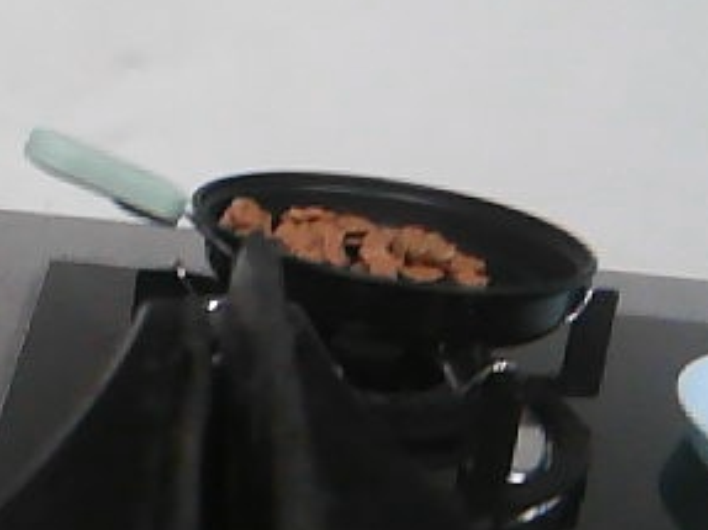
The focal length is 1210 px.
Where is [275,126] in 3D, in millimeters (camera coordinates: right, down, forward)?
(-49, -86, 755)

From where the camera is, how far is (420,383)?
47.2 centimetres

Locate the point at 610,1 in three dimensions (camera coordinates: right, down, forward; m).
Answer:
(0.159, -0.164, 0.758)

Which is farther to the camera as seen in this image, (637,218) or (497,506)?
(637,218)

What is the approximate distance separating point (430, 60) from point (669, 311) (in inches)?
8.10

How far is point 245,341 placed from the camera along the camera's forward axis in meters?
0.122

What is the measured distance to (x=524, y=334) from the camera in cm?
45.6

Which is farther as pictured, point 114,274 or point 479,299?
point 114,274

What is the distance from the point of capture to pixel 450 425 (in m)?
0.474

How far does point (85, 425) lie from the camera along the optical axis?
0.097 meters

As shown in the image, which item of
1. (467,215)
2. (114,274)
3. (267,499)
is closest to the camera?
(267,499)

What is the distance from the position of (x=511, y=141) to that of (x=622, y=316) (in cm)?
13.7

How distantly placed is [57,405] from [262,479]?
1.391 ft

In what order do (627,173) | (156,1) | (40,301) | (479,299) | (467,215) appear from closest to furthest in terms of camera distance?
(479,299)
(467,215)
(40,301)
(156,1)
(627,173)

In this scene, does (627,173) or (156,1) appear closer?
(156,1)

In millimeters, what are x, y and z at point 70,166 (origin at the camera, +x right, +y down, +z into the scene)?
(-98, -33, 410)

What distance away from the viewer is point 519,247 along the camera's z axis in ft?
1.794

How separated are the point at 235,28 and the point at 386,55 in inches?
3.77

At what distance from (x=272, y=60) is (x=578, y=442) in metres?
0.326

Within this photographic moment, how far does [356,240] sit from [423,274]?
0.044 m

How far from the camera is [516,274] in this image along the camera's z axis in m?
0.536

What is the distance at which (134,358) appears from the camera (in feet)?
0.371

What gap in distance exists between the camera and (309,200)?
1.876 feet
